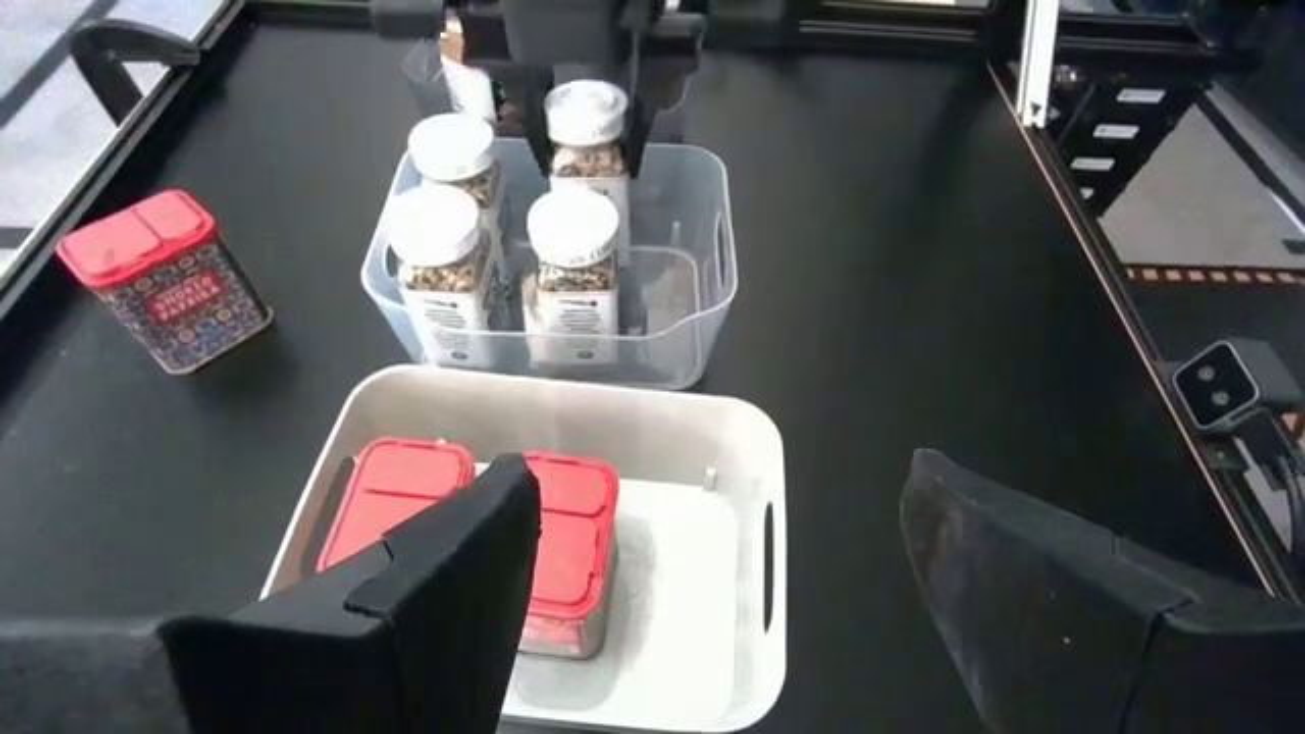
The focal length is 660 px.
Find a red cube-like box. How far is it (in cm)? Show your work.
Position in the image: (166, 280)
Endpoints: (121, 212), (211, 360)
Apparent size = √((211 - 121)² + (360 - 212)²) = 173 px
Real size ≈ 9.1 cm
Depth = focal length · real size / apparent size = 660 · 9.1 / 173 = 34.7 cm
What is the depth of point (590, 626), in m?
0.267
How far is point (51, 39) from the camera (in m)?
2.036
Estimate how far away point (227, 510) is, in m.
0.344
